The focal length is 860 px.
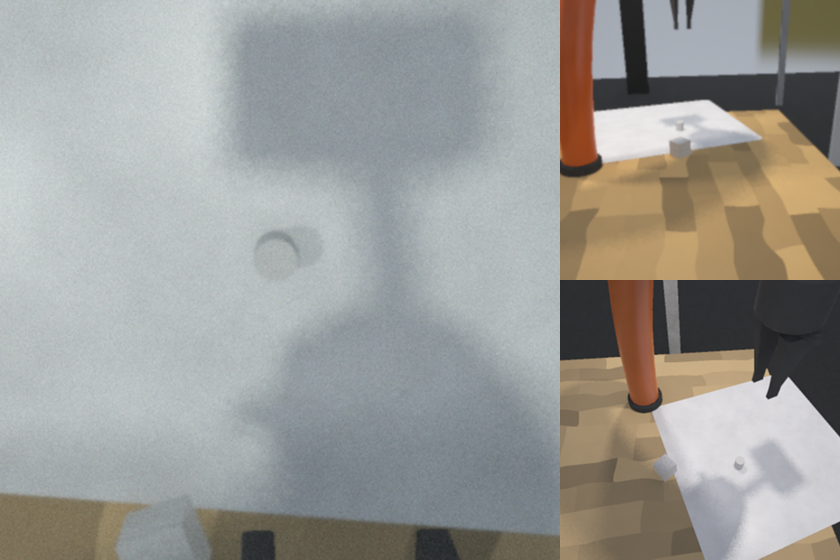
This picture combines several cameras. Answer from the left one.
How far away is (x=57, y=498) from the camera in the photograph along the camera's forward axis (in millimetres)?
454

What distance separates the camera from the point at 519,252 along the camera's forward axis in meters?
0.426

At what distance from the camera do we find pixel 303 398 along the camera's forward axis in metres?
0.442

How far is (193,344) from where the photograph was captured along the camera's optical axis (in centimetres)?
43.5

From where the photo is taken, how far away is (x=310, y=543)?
0.462 meters

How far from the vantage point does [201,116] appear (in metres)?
0.409

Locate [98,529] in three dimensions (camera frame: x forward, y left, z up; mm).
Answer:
(459, 97, -133)

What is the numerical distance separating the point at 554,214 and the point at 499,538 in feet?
0.575

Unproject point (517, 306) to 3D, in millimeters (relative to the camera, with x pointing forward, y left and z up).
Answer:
(432, -118, -13)

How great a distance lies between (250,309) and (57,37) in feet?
0.521

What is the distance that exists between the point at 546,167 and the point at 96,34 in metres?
0.222

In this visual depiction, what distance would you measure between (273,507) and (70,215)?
0.185 metres

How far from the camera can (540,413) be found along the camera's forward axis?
0.445m

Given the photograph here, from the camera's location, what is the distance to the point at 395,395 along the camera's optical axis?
44.2 centimetres

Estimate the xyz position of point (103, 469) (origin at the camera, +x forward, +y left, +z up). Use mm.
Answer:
(450, 92, -99)

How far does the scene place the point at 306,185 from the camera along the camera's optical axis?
41.8 centimetres
